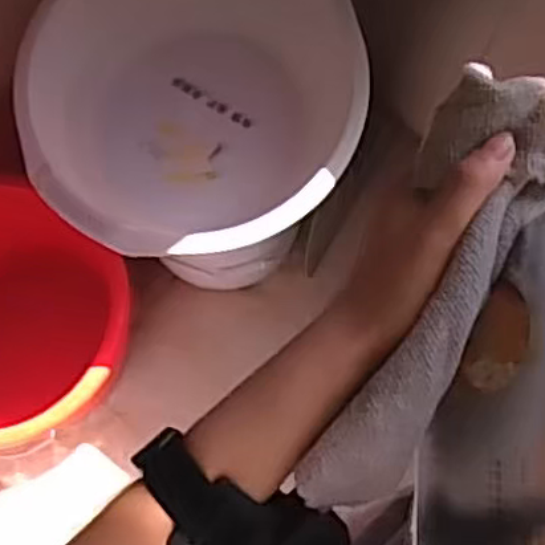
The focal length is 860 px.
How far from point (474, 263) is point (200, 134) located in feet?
2.66

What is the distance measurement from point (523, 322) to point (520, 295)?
0.01 meters

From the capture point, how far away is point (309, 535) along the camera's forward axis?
1.251 ft

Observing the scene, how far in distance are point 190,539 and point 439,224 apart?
0.16 meters

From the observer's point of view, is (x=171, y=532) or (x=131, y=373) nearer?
(x=171, y=532)

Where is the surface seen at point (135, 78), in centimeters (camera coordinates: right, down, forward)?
(-17.0, -24.2, 106.8)

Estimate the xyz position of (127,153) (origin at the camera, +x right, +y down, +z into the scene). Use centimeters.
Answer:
(-18.3, -15.1, 108.5)

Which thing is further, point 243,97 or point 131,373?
point 131,373

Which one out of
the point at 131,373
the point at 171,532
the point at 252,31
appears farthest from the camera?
the point at 131,373

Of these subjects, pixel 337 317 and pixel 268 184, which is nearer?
pixel 337 317

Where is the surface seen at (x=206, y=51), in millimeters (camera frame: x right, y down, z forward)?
(-83, -277, 1071)

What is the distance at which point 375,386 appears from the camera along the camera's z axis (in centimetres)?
34.5

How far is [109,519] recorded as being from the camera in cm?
34.4

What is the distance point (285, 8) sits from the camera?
1024 mm

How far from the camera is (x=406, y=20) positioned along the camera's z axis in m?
1.14

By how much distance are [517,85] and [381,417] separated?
0.14 m

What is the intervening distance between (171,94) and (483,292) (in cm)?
81.4

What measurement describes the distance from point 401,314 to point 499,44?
84.2cm

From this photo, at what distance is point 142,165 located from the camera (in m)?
1.10

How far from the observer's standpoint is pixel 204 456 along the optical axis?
13.45 inches

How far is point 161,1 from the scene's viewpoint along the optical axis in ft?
3.35

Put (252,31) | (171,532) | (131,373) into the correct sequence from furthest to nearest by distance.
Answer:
(131,373) → (252,31) → (171,532)

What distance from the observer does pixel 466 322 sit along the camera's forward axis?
33.7 centimetres
